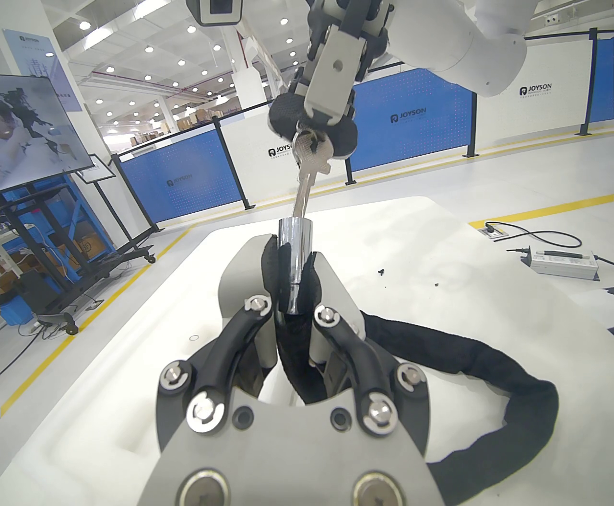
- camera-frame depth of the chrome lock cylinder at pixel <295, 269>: 4.7in.
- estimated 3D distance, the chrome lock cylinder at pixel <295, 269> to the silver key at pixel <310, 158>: 2.6in.
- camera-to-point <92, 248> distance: 98.7in.
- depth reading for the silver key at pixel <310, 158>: 5.2in.
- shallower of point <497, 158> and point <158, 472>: Point <158, 472>.
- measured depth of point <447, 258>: 13.2in.
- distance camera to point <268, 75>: 165.0in.
